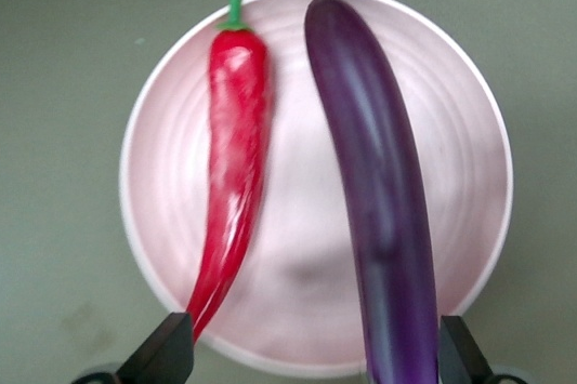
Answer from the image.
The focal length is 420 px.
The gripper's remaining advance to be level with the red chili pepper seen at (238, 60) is 1.8 inches.
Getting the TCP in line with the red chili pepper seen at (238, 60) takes 1.6 inches left and 4.3 inches up.
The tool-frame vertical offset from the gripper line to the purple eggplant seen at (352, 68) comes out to 4.0 inches up.
